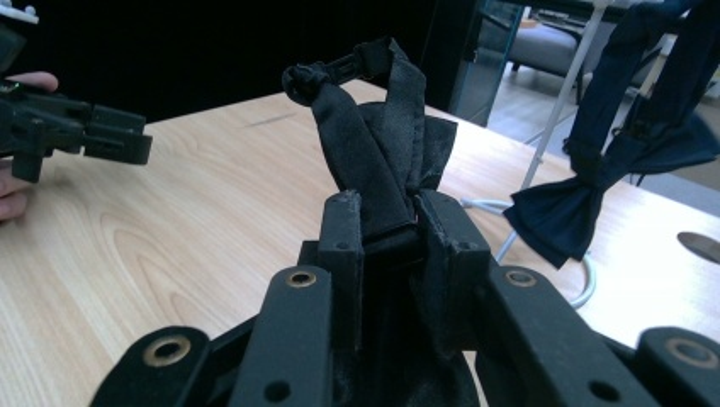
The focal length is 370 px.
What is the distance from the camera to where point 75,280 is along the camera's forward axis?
24.8 centimetres

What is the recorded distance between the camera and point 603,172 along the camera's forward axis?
0.200 meters

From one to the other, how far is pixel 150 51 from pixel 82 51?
15.9 centimetres

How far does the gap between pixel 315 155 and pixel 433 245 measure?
1.150 ft

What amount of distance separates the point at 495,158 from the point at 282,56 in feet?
3.582

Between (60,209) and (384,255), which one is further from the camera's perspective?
(60,209)

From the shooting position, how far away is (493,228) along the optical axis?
347 mm

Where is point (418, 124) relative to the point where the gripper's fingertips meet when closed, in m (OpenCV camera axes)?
(0.012, -0.037, 0.019)

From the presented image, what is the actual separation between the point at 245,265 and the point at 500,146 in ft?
1.230

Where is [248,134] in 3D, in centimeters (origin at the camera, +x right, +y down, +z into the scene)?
(-13.3, -8.5, 44.8)

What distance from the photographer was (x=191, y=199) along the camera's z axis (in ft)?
1.092

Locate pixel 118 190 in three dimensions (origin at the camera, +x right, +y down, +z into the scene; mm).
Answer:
(-218, -12, 333)

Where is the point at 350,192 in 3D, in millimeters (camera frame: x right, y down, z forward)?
(-2, -3, 106)

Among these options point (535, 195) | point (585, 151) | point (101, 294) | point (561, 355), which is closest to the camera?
point (561, 355)

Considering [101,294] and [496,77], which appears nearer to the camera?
[101,294]

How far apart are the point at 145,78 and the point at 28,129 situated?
0.942m

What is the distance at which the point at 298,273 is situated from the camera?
0.073 m

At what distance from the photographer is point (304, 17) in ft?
4.361

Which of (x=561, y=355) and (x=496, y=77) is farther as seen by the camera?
(x=496, y=77)

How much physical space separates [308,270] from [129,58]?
1.152m

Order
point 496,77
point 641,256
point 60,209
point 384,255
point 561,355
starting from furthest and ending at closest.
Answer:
point 496,77 > point 641,256 > point 60,209 > point 384,255 > point 561,355

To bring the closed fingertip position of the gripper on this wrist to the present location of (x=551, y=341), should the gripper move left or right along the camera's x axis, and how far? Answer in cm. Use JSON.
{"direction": "right", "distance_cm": 2.0}

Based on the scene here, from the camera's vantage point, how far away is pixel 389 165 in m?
0.120

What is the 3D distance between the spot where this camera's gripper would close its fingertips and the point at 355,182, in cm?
1.8

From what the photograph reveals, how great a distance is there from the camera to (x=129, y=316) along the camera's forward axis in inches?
9.05

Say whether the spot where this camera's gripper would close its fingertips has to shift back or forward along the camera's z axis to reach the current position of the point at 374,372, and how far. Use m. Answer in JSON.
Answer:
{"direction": "back", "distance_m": 0.025}

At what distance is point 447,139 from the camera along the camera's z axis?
0.443 feet
